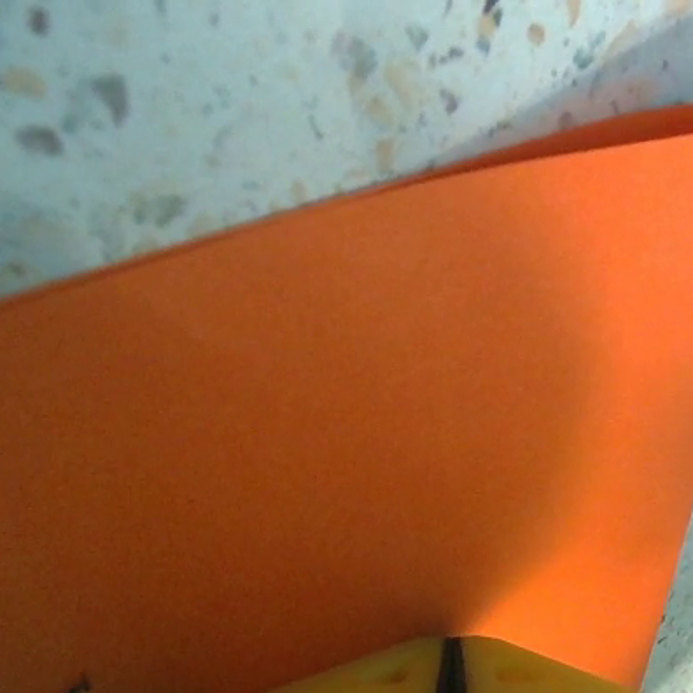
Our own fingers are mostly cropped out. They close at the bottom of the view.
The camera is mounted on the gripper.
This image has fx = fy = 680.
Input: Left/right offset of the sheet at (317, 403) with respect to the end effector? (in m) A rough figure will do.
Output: left by 0.01 m
